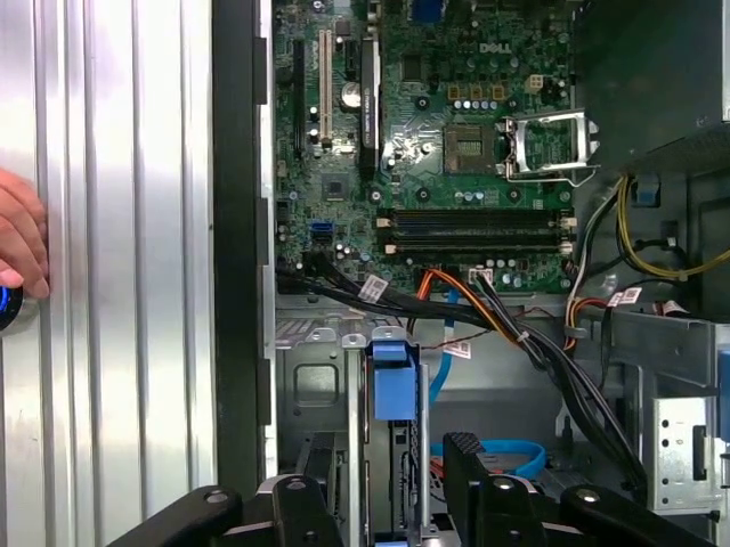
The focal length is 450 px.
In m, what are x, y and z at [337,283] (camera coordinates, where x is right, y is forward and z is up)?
(-0.017, 0.309, -0.003)

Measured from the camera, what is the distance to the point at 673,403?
0.228 m

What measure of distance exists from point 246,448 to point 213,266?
8.6 centimetres

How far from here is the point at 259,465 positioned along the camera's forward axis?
21.2 centimetres

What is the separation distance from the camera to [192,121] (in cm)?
37.8

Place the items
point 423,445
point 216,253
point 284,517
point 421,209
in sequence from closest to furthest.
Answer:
point 284,517 → point 216,253 → point 423,445 → point 421,209

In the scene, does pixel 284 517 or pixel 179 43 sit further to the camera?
pixel 179 43

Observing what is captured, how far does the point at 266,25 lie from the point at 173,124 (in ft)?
0.657

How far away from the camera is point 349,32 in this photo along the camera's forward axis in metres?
0.362

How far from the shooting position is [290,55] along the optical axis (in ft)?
1.184

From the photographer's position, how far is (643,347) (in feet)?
0.935

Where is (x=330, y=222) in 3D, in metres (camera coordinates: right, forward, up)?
(-0.025, 0.357, 0.044)

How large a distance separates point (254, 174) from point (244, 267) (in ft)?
0.142

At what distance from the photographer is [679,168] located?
1.091ft

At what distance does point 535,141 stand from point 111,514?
472 mm

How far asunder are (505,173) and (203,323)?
0.279m

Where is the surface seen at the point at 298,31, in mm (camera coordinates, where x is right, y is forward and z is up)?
(-52, 362, 199)

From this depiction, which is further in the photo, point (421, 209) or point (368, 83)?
point (421, 209)

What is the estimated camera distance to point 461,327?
329 millimetres

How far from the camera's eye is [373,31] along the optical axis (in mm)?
308

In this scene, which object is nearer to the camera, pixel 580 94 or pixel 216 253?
pixel 216 253

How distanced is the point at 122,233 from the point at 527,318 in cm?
34.9

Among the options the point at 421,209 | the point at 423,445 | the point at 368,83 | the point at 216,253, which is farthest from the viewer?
the point at 421,209
